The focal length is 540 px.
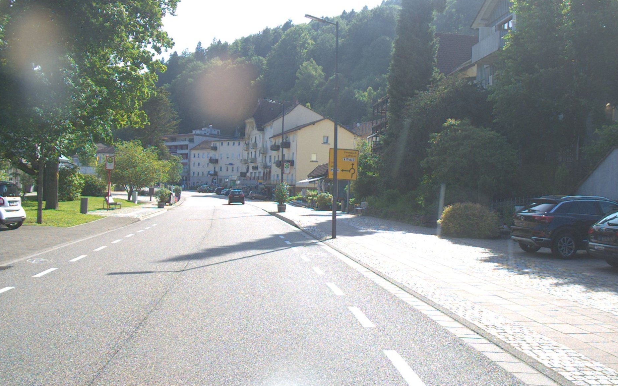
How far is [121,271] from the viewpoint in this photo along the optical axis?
10358mm

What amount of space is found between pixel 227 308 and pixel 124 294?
1.87 meters

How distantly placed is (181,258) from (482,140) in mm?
15835

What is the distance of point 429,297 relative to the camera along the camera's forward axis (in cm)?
804

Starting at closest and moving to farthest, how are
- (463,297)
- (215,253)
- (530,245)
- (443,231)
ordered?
(463,297) < (215,253) < (530,245) < (443,231)

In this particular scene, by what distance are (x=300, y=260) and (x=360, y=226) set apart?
11.4 metres

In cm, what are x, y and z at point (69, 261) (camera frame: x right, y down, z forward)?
(-527, 143, 1179)

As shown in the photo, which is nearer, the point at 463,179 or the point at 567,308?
the point at 567,308

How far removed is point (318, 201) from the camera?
45.0m

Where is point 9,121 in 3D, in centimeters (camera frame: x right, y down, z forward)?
(-1083, -246, 1937)

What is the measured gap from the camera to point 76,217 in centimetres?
2443

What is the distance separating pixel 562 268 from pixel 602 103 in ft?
59.4

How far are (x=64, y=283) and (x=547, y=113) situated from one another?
21.9m

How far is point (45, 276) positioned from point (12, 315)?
315 cm

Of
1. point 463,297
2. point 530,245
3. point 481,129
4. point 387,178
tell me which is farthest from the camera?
point 387,178

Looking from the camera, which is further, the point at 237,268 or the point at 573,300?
the point at 237,268

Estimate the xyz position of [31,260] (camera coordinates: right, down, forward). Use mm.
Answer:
(-6107, 1417, 11808)

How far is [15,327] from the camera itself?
6.04 metres

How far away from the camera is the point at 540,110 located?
23.6 meters

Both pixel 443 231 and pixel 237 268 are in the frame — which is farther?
pixel 443 231

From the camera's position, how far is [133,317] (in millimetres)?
6518

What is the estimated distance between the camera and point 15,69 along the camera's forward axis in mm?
19523

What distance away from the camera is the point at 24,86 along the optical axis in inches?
781
